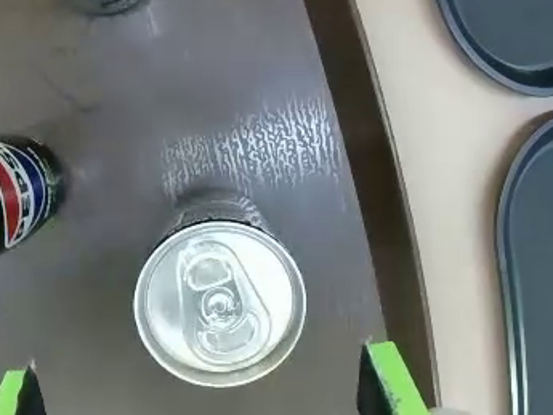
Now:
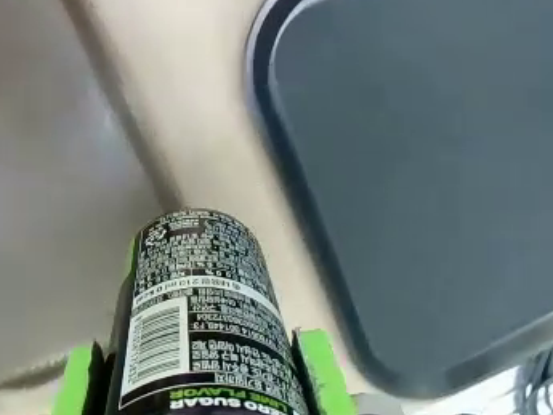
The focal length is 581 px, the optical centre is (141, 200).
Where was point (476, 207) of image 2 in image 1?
out of view
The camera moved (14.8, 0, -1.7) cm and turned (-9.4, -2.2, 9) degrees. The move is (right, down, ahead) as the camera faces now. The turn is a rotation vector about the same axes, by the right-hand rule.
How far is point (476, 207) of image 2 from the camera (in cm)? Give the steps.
Match in image 1: out of view, so can't triangulate
Depth ≈ 31.2 cm
